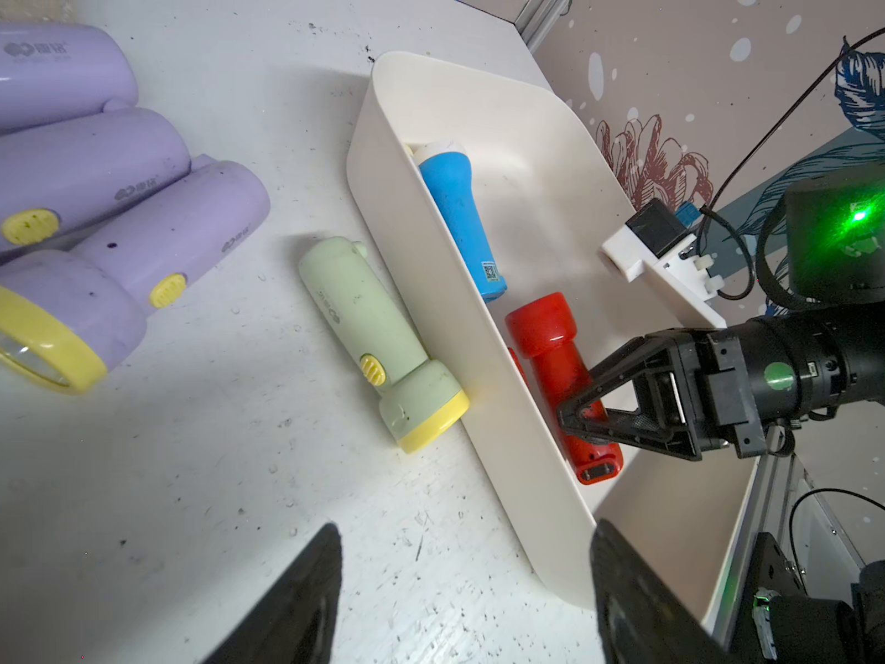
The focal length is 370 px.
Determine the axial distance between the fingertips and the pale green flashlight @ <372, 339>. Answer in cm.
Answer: Something like 11cm.
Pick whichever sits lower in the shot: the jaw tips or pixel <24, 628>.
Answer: In the shot, pixel <24, 628> appears lower than the jaw tips.
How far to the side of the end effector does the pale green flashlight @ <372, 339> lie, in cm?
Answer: About 5cm to the left, I think.
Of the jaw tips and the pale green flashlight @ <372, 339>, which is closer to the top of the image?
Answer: The pale green flashlight @ <372, 339> is closer to the top edge than the jaw tips.
